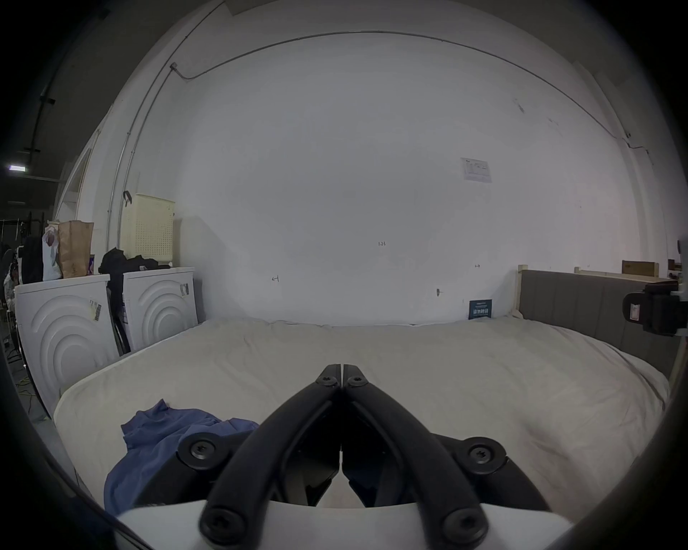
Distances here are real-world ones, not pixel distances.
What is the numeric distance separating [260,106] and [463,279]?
6.258 feet

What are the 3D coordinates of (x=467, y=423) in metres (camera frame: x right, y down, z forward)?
(0.276, 0.329, 0.323)

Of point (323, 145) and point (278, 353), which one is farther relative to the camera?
point (323, 145)

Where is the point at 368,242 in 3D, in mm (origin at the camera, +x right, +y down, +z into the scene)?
(137, -194, 1144)

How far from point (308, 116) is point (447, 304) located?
153.3 centimetres

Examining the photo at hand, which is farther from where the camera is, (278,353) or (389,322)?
(389,322)

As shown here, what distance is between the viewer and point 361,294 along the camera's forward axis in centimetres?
116.5

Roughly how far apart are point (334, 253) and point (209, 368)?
86.0 cm

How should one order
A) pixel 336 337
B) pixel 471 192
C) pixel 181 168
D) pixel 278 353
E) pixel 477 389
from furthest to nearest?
pixel 181 168, pixel 471 192, pixel 336 337, pixel 278 353, pixel 477 389

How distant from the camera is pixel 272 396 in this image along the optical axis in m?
0.46

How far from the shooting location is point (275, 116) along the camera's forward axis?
1.13 m

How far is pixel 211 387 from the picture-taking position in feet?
1.47

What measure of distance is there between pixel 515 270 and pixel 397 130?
47.72 inches

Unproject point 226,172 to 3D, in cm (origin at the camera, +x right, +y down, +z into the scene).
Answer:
(-84.9, -74.8, 119.5)

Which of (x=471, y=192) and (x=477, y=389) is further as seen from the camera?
(x=471, y=192)

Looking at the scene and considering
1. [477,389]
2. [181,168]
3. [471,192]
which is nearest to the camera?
[477,389]

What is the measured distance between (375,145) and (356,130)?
6.75 inches

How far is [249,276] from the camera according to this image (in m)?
1.22

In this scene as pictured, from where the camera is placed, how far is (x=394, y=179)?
1.10m

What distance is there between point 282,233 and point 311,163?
476 millimetres

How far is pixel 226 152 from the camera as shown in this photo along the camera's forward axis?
118.4cm

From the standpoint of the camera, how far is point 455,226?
42.96 inches

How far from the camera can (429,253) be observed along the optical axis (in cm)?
111.8
